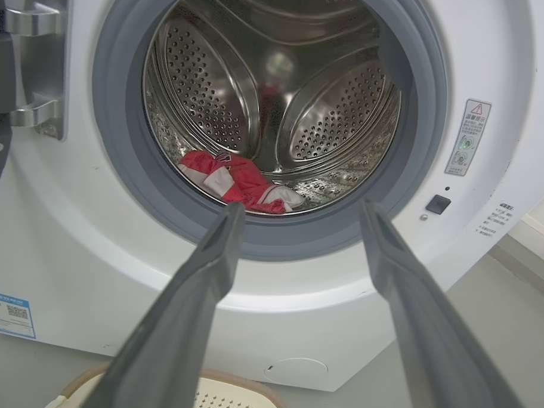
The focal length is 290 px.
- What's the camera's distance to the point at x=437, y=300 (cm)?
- It's about 6.2 centimeters away.
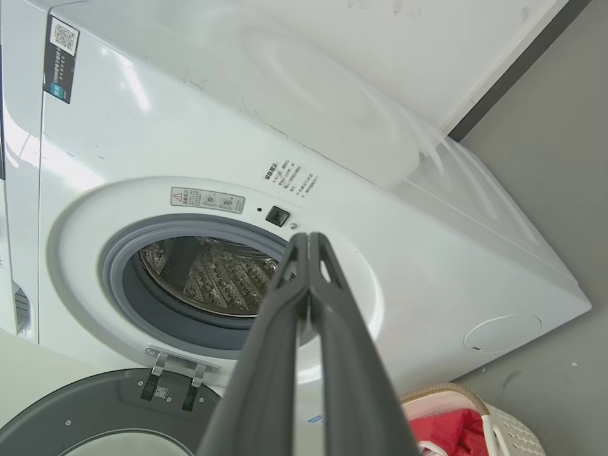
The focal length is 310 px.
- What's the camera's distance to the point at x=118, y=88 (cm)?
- It's about 25.8 centimeters away.
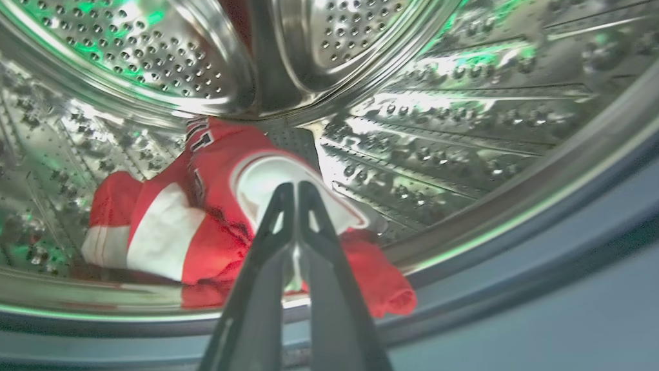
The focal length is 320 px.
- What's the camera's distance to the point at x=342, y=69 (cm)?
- It's about 39.9 centimeters away.
